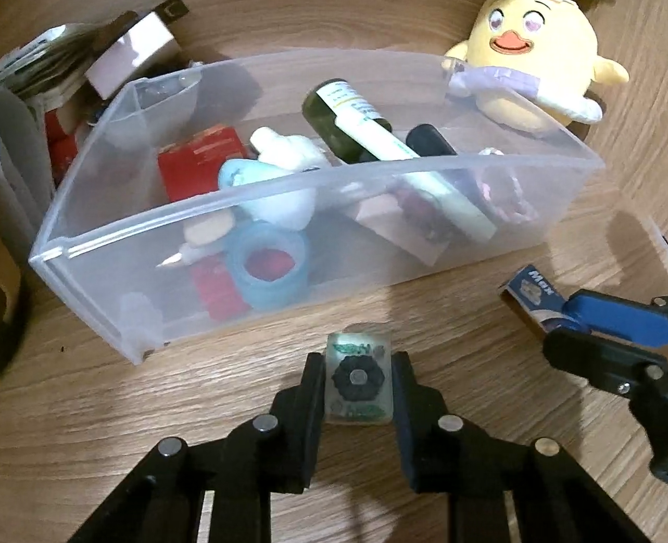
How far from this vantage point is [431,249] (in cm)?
14.2

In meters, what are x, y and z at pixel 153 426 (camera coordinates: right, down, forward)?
(-0.079, 0.065, 0.110)

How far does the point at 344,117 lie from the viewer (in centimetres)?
16.7

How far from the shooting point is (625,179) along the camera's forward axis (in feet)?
0.797

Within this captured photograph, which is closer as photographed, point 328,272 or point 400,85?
point 328,272

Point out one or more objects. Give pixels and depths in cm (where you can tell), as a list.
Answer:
- slippery green-printed block [358, 386]: 11.5 cm
- clear bin [307, 237]

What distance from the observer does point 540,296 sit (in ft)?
0.391

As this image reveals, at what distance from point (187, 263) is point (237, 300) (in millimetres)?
33

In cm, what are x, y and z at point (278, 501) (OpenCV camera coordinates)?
(-2.3, 8.5, 9.6)

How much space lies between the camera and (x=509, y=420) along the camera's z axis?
0.376ft

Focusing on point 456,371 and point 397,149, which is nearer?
point 456,371

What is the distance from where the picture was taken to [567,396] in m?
0.119

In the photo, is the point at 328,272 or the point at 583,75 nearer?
the point at 328,272

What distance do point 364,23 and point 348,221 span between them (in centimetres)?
29.8

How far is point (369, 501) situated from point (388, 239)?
0.103m

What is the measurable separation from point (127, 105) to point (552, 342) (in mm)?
256

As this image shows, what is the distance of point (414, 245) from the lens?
135mm

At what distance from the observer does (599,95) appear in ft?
0.772
